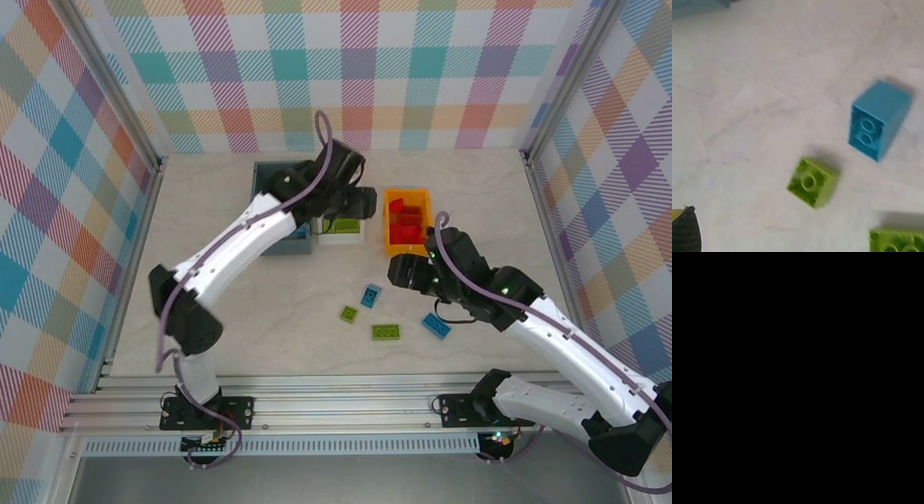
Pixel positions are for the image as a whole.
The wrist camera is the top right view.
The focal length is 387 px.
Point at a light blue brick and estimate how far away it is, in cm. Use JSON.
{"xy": [879, 119], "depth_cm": 28.5}
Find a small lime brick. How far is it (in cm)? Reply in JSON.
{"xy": [811, 182], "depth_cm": 32.4}
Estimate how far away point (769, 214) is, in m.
0.36
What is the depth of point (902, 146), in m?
0.31
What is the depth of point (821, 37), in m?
0.36
